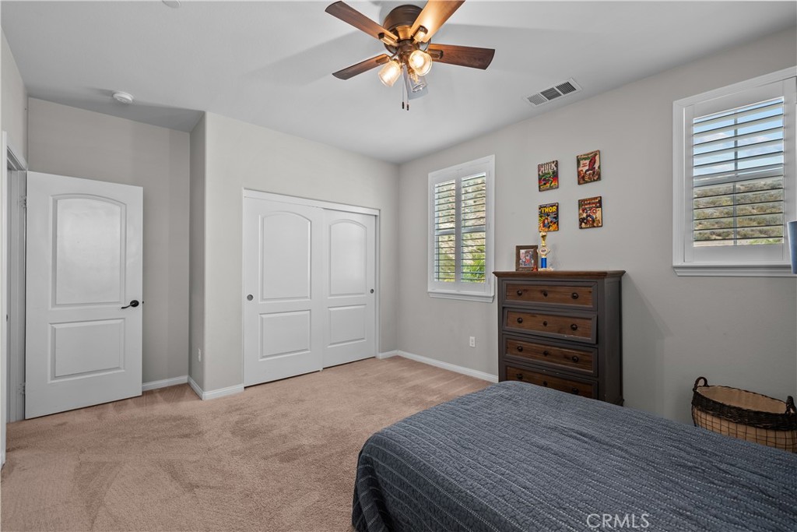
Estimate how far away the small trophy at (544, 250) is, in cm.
288.5
